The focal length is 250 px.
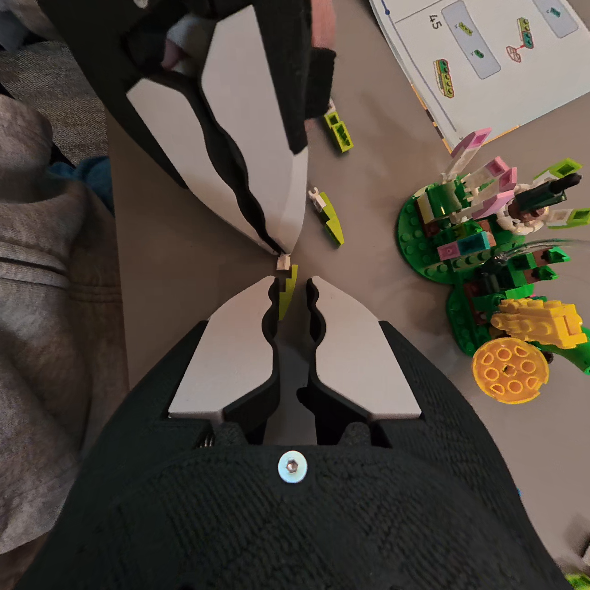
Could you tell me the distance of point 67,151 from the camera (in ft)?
2.846

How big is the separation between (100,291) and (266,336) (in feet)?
0.606

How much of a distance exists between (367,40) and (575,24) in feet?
0.475

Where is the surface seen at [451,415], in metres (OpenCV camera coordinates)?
(0.040, 0.031, 0.063)

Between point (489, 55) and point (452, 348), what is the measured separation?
0.643 ft

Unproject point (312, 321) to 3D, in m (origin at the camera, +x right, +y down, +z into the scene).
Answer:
(0.007, 0.011, 0.106)

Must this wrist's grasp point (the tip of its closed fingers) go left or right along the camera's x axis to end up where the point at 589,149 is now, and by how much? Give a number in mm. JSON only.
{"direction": "right", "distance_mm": 195}

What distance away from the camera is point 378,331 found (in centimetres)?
9.0

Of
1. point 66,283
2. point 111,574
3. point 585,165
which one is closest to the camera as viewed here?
point 111,574

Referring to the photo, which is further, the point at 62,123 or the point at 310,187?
the point at 62,123

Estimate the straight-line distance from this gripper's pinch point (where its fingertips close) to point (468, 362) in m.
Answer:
0.117

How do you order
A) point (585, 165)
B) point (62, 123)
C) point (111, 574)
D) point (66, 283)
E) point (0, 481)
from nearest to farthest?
point (111, 574) < point (0, 481) < point (66, 283) < point (585, 165) < point (62, 123)

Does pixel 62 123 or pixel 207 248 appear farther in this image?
pixel 62 123

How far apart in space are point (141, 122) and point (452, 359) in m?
0.201

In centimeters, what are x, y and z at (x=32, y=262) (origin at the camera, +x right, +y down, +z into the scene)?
(-12.8, -1.6, 12.1)

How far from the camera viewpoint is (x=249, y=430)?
2.91 inches

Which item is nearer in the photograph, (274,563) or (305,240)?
(274,563)

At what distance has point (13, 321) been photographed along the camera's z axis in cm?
12.0

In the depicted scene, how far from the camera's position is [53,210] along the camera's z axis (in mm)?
147

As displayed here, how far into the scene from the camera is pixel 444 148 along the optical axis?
0.160 meters

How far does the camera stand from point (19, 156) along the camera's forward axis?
5.89 inches

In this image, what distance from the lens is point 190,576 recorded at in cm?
3.8

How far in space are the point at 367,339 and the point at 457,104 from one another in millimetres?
179

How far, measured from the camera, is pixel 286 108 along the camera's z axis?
0.282 ft

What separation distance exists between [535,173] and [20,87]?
4.881 ft

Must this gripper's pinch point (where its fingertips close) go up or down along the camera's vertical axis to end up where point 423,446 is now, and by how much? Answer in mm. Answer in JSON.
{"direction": "down", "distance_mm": 43}

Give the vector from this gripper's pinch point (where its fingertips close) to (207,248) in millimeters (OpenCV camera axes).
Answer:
(-53, -20, 6)
